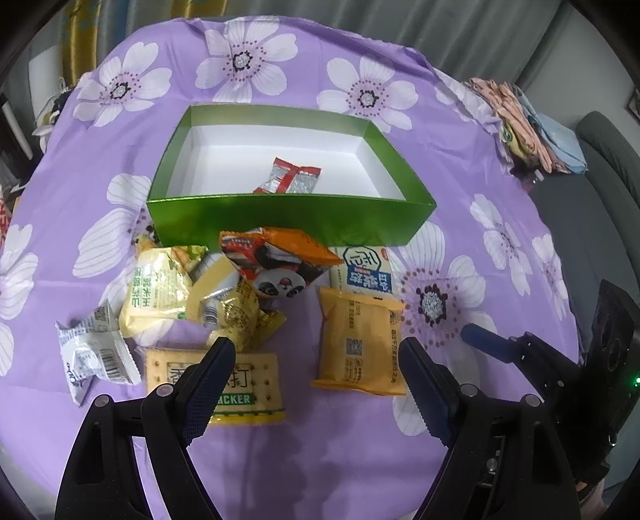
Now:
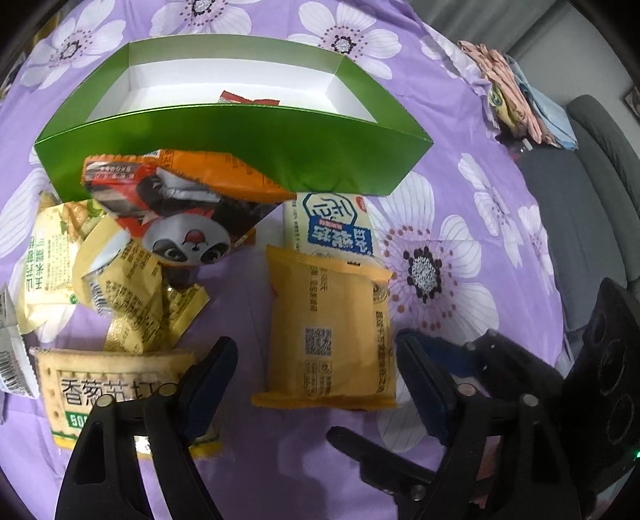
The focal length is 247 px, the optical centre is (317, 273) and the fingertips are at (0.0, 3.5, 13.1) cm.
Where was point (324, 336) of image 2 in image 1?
[357, 343]
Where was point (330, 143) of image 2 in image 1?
[362, 215]
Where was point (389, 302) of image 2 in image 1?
[403, 325]
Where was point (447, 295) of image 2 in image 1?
[451, 321]
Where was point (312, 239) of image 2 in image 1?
[349, 281]
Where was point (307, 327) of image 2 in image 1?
[347, 337]
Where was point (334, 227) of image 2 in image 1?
[365, 273]
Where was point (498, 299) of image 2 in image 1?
[499, 324]
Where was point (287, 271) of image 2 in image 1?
[334, 303]
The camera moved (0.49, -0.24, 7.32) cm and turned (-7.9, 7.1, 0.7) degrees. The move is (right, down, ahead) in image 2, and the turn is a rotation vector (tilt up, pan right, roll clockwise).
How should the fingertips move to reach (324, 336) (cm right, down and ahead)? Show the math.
Same point in image 1: (357, 343)
Lens distortion: too large to triangulate
Estimated depth ≈ 11.5 cm
Right of the camera = (x − centre x) × depth / focal length = (324 − 317) × 11.5 / 247 = 0.3 cm
Down from the camera = (y − centre y) × depth / focal length = (336 − 273) × 11.5 / 247 = 2.9 cm
From the fingertips = (right, down, depth) − fingertips = (0.3, 2.9, 11.5) − (0.0, 3.5, 13.1) = (0.3, -0.6, -1.6) cm
Would the fingertips close on that exact spot? yes
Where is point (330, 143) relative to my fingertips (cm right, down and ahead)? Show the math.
Same point in image 1: (362, 215)
Lens distortion: too large to triangulate
Estimated depth ≈ 13.6 cm
Right of the camera ≈ 0.8 cm
Down from the camera ≈ -7.9 cm
From the fingertips = (right, down, depth) − fingertips = (0.8, -7.9, 13.6) − (0.0, 3.5, 13.1) = (0.8, -11.4, 0.5) cm
Would the fingertips close on that exact spot? no
